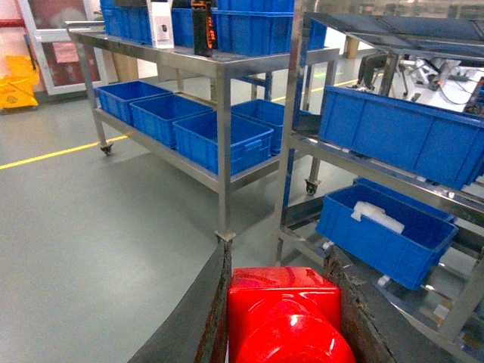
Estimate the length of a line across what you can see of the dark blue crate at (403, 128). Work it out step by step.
Actual span ≈ 17.7 cm
Opposite edges: (396, 166), (409, 102)
Span in pixels = √((409 - 396)² + (166 - 102)²) = 65 px
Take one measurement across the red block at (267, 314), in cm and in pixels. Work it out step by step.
Actual span ≈ 3.1 cm
Opposite edges: (228, 314), (339, 314)
Span in pixels = 339 - 228 = 111 px
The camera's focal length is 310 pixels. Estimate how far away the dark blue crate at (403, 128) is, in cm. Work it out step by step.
Depth = focal length × actual span / span in pixels = 310 × 17.7 / 65 = 84.4 cm
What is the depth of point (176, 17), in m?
1.45
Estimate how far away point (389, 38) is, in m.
1.01
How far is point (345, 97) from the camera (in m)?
0.93
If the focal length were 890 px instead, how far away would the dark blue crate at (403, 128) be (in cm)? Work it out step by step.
Depth = focal length × actual span / span in pixels = 890 × 17.7 / 65 = 242.4 cm
